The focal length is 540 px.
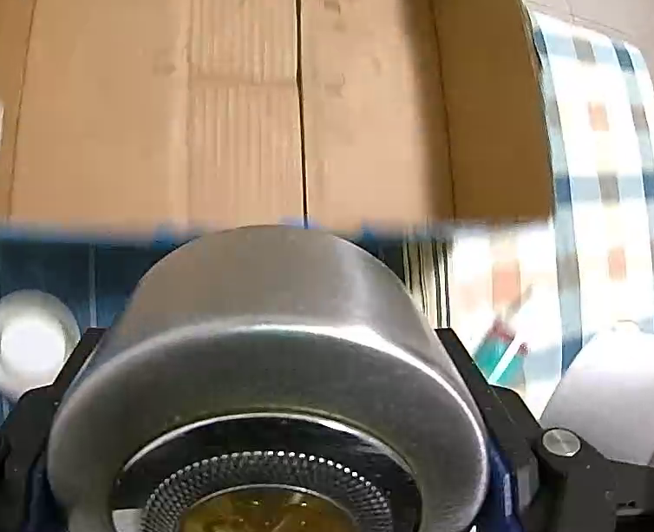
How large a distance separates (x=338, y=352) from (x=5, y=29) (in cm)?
30.2

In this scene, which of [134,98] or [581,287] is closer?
[134,98]

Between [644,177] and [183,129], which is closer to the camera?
[183,129]

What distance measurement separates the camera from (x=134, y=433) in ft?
0.241

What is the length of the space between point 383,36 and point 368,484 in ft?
1.251

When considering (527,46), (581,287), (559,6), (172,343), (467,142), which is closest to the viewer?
(172,343)

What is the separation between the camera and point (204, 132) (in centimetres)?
34.4

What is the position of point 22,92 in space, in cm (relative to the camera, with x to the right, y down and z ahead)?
(-20.3, -11.2, 30.0)

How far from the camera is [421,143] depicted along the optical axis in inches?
15.59

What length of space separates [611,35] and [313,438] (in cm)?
193.9

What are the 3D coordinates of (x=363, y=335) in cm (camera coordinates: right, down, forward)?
(0.5, 1.0, 7.5)

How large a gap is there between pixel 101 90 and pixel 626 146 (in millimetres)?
498

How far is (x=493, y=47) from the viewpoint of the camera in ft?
1.117

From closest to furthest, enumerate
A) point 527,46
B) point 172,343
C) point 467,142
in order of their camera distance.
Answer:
point 172,343 → point 527,46 → point 467,142

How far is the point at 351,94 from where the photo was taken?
381 mm

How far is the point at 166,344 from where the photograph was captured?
2.83 inches

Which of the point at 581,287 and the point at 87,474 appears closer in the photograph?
the point at 87,474

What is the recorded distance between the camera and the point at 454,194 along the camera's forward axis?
0.399 metres

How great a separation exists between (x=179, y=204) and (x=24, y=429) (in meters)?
0.267

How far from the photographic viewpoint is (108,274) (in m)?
0.319

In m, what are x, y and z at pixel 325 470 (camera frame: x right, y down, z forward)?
(0.000, 0.030, 0.075)

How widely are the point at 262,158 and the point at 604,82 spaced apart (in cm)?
38.2

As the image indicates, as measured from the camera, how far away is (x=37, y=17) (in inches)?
11.90
